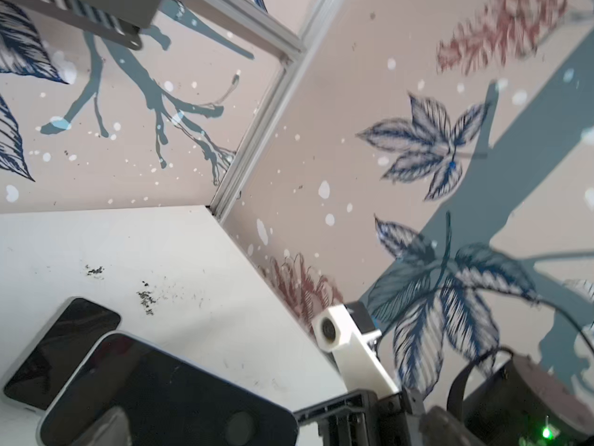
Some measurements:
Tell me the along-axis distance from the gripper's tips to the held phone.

23.4 cm

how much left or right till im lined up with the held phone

Left 26.2 cm

